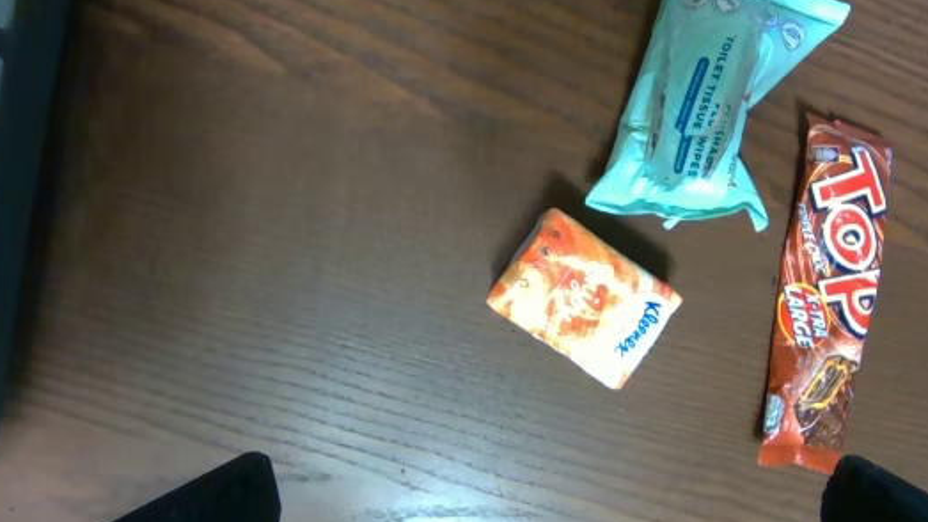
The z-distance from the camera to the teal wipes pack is 24.2 cm.
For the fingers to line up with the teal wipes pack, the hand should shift 8.2 cm to the right.
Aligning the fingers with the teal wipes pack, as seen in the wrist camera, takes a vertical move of 6.4 cm up.
